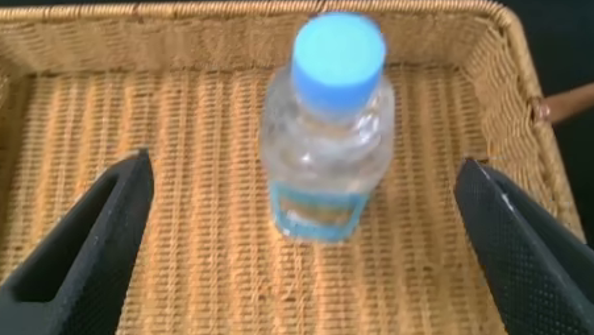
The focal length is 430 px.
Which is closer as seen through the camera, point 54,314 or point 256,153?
point 54,314

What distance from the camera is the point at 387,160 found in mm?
192

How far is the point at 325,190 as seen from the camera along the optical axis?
0.20 meters

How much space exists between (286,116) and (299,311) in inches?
6.25

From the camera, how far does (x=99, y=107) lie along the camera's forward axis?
0.34m

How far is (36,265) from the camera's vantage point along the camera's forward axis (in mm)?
81

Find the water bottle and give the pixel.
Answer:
(329, 127)

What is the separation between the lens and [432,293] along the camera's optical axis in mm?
293

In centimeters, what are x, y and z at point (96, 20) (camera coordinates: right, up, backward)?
(-14.6, 10.7, -30.7)

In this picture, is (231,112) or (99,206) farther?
(231,112)

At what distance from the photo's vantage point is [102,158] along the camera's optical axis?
32.3 centimetres

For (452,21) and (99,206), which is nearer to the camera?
(99,206)

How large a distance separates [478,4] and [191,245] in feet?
0.86

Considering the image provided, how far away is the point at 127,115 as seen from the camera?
33.9cm

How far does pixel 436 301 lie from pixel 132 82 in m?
0.29

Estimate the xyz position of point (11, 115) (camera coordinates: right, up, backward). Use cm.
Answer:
(-23.2, 4.3, -33.5)

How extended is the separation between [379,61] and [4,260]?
0.29 m

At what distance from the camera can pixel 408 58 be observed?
0.35 meters
